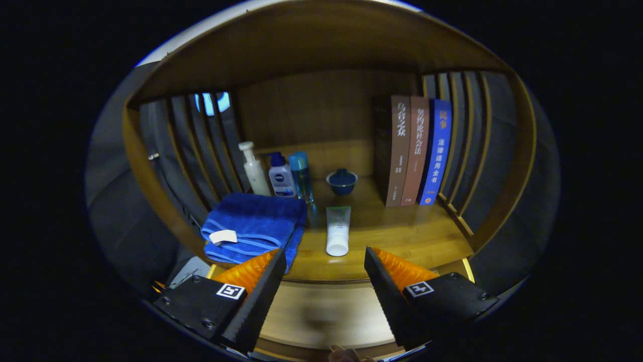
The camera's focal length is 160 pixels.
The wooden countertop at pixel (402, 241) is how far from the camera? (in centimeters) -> 25.8 cm
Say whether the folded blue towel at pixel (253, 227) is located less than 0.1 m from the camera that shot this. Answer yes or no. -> No
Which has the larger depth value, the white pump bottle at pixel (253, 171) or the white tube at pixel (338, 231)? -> The white pump bottle
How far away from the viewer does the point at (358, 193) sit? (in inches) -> 16.0 in
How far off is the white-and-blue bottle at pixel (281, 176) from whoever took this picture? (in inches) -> 14.8 in
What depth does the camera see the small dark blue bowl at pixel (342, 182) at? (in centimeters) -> 37.0 cm
